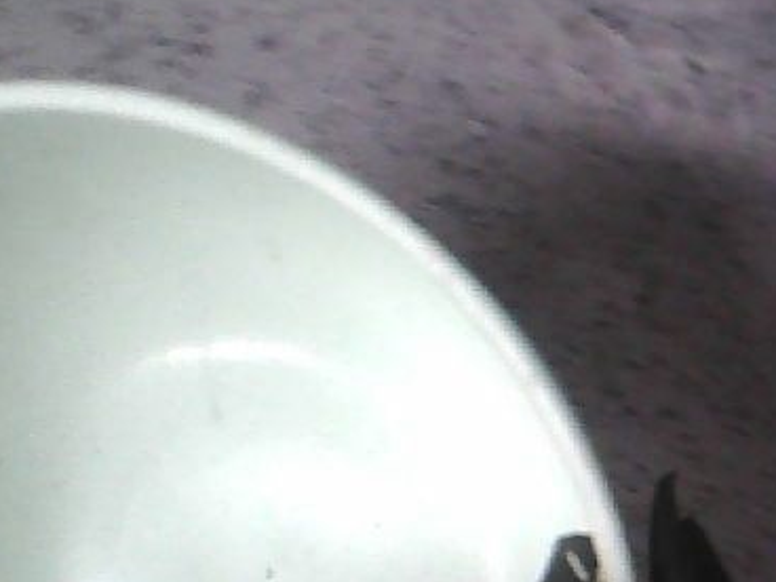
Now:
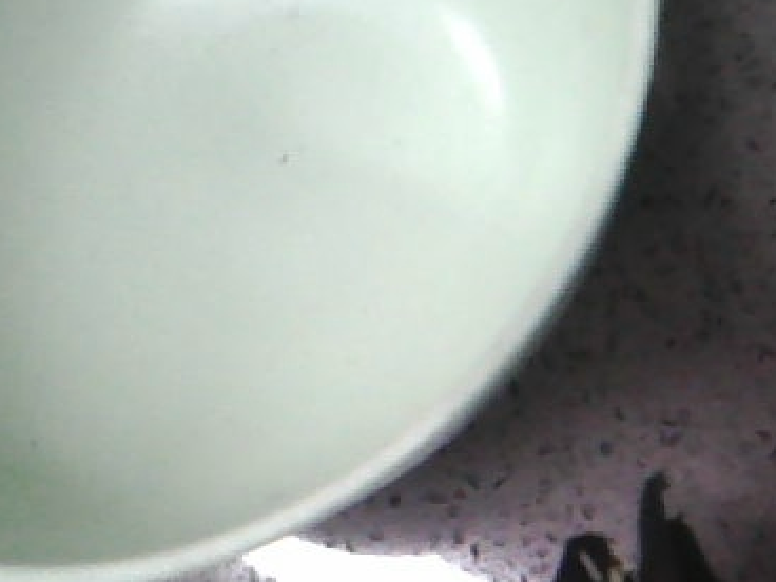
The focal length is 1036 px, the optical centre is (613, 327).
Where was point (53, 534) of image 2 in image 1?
out of view
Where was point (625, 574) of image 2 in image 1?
on the gripper
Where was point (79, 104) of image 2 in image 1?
out of view
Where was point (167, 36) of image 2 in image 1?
out of view
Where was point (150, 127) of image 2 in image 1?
out of view
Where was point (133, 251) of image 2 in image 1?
out of view
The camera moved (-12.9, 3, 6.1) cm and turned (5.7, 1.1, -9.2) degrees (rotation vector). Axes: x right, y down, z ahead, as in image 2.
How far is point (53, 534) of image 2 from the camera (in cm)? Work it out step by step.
In image 1: out of view, so can't triangulate
Depth by eye: about 12.2 cm
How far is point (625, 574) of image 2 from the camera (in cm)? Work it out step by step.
In image 1: it moves with the camera, so can't triangulate
Depth by eye: about 10.2 cm
